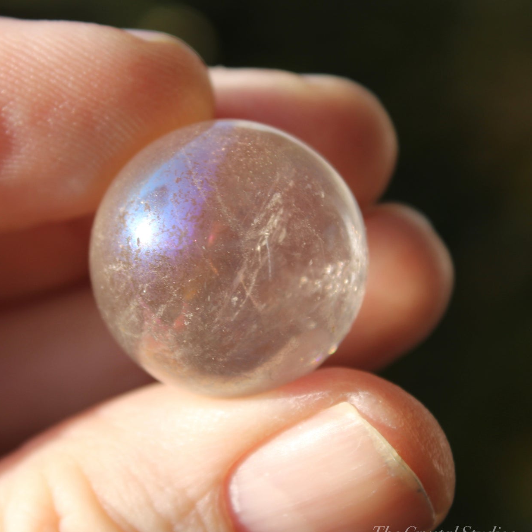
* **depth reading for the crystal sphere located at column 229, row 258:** 76 millimeters
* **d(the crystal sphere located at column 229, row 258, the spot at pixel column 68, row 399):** 36 millimeters
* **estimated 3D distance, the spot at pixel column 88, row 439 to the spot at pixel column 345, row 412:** 22 millimeters
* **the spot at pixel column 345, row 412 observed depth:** 79 millimeters
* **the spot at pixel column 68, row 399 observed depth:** 104 millimeters
